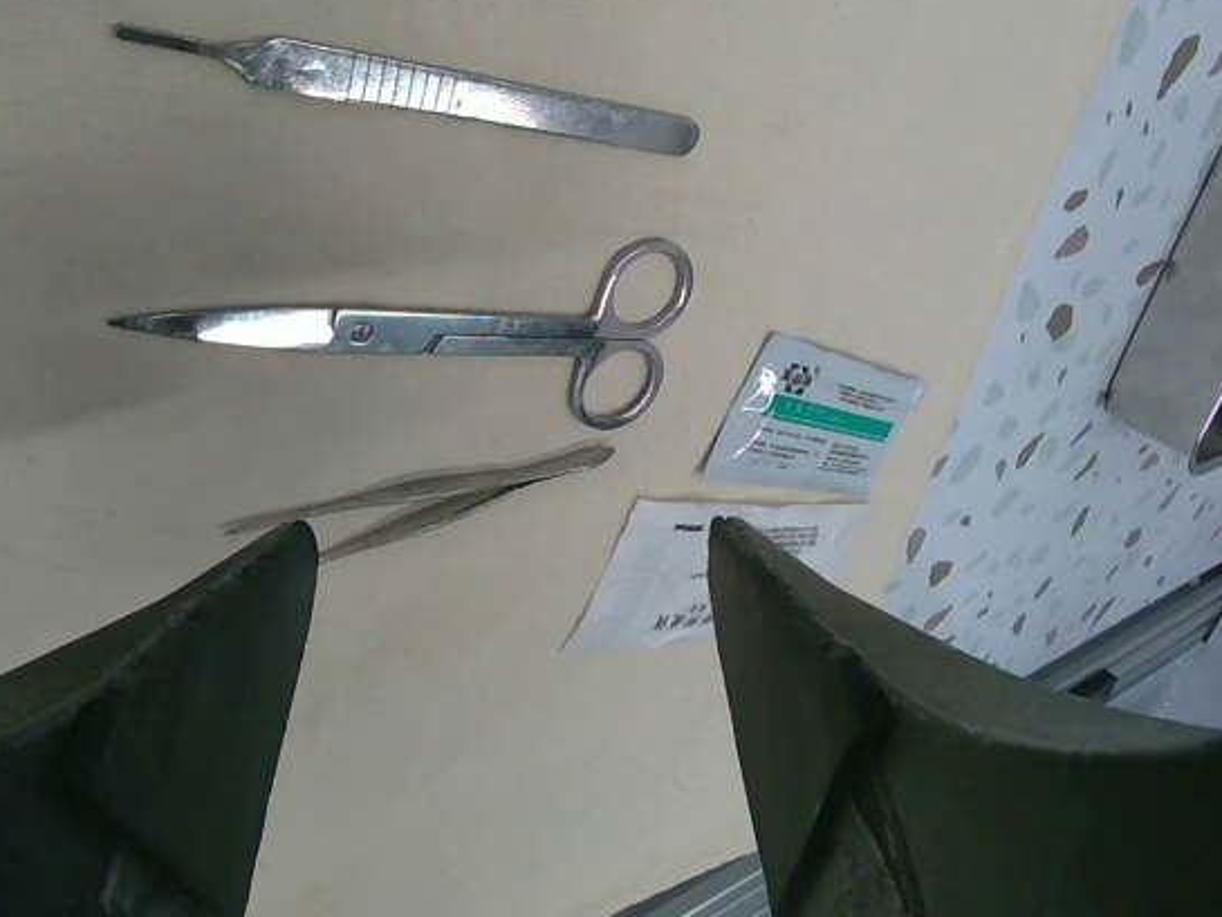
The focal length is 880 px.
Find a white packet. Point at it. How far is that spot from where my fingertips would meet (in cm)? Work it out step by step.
Where the fingertips would meet: at (513, 530), depth ≈ 14.8 cm
White packet: at (812, 418), depth ≈ 28.1 cm
Ahead = object depth - fingertip depth = 28.1 - 14.8 = 13.3 cm
Right of the fingertips ≈ 8.9 cm
Down from the fingertips ≈ -1.4 cm
Distance = √(ahead² + right² + down²) = √(13.3² + 8.9² + (-1.4)²) = 16.1 cm
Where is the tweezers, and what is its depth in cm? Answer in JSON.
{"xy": [460, 492], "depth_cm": 21.9}
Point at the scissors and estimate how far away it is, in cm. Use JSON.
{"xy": [301, 328], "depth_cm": 17.6}
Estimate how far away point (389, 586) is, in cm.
22.2
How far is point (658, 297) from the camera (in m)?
0.23
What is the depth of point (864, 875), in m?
0.08
